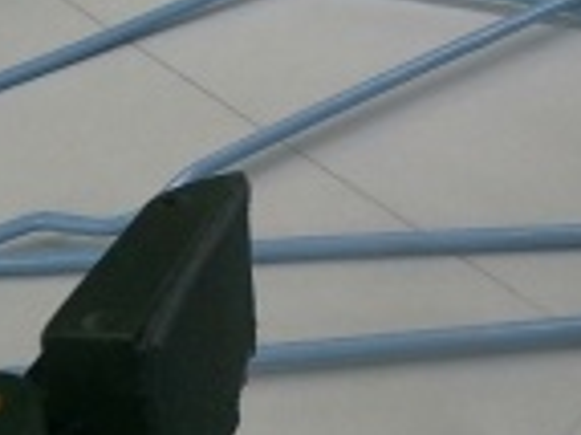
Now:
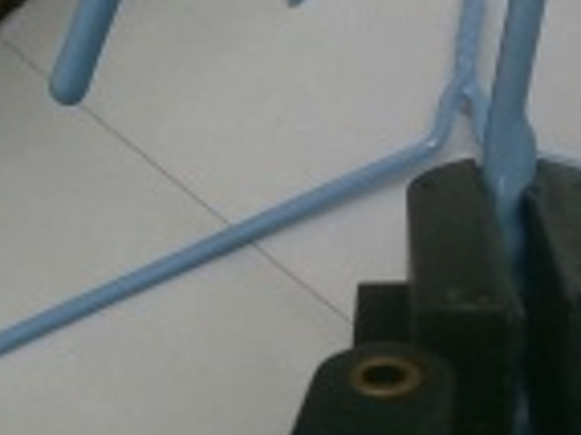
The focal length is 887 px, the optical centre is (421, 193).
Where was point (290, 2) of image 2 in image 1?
out of view
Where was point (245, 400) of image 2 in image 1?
[110, 148]
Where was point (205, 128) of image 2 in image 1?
out of view
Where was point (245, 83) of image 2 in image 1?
out of view
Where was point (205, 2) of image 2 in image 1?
out of view
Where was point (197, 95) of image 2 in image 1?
out of view
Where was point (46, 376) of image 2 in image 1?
out of view
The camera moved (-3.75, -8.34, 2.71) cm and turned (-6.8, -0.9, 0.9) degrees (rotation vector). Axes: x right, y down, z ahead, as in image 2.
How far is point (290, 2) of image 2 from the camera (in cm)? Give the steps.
Match in image 1: out of view, so can't triangulate
Estimated depth ≈ 25.7 cm
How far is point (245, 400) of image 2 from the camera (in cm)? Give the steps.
Match in image 1: (110, 148)
Lens distortion: small
Corrected for the turn = (110, 148) rotated by (6.8, 0.9, -0.9) degrees = (120, 47)
Shift in y = 47 - 400 = -353 px
Pixels from centre = 47 - 193 = -146 px
Depth = (focal length * move down - pixels from centre * move ahead) / shift = (887 * (-8.34) - (-146) * 2.71) / (-353) = (-7397.58 - (-395.66)) / (-353) = -7001.92 / (-353) = 19.8 cm
